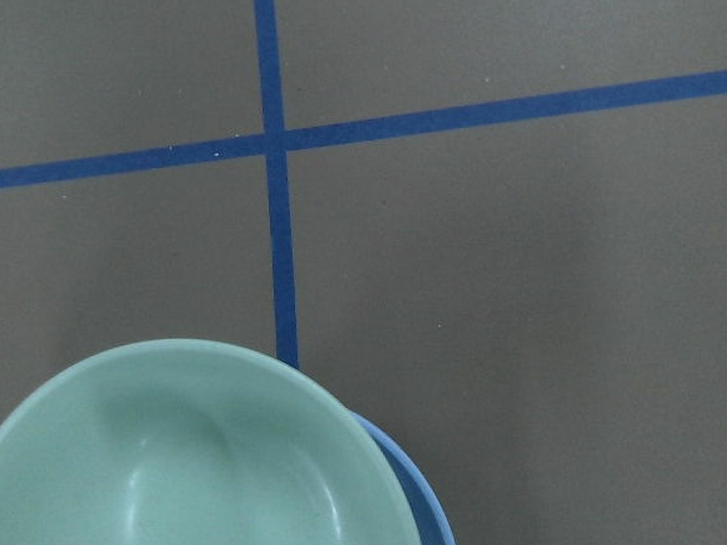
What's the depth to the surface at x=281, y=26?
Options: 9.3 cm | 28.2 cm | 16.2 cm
28.2 cm
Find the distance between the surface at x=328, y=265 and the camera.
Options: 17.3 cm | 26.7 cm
26.7 cm
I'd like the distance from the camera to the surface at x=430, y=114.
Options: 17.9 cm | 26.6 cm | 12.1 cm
26.6 cm
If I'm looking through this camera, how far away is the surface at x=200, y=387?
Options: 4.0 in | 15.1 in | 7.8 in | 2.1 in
7.8 in
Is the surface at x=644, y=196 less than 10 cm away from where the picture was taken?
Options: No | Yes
No
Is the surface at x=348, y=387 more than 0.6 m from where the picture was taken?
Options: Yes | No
No
